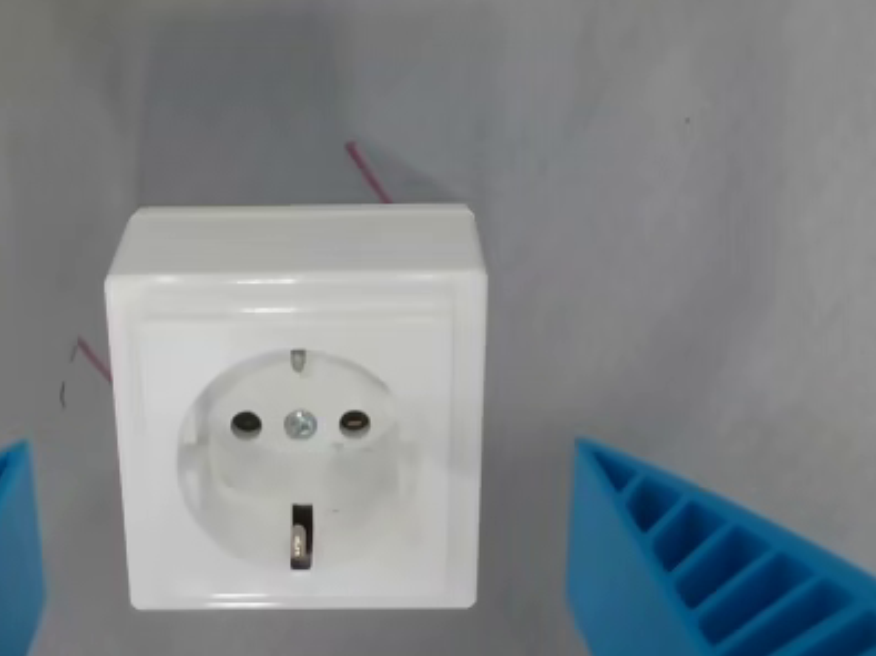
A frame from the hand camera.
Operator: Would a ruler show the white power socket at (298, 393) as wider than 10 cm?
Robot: No.
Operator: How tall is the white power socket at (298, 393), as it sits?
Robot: 5.1 cm.
